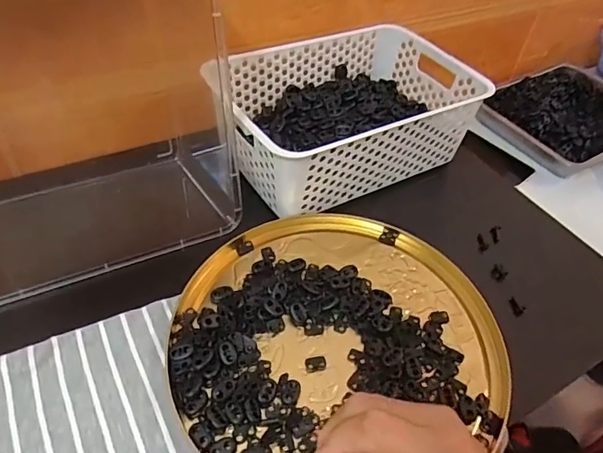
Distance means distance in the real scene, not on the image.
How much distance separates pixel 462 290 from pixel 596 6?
107.4 cm

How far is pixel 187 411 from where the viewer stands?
37.6cm

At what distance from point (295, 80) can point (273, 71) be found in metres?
0.039

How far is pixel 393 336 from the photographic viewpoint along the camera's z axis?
0.429m

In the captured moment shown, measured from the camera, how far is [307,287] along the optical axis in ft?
1.501

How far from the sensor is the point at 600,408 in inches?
44.87

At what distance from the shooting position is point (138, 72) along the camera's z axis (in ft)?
1.816

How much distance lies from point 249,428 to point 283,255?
7.08 inches

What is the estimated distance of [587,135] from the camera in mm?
813

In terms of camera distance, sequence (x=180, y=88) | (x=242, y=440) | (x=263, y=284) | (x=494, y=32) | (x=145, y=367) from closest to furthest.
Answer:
(x=242, y=440)
(x=145, y=367)
(x=263, y=284)
(x=180, y=88)
(x=494, y=32)

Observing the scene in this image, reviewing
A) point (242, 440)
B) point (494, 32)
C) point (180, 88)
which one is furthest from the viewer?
point (494, 32)

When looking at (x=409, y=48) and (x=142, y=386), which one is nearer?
(x=142, y=386)

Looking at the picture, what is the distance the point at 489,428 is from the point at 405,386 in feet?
0.242

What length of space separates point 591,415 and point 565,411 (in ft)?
0.181

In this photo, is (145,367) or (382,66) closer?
(145,367)

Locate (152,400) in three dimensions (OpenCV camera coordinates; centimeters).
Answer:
(-12.2, 14.2, 38.4)

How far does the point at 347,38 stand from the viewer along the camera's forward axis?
0.649m

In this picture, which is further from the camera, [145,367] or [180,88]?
[180,88]

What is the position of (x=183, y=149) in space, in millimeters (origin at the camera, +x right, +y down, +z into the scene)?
(-148, -97, 588)

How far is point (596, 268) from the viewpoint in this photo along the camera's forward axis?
0.537m

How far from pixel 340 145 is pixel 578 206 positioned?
527 mm

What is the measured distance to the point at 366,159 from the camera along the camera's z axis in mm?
520

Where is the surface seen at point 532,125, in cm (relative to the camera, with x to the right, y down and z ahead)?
(41.1, -18.0, 83.1)
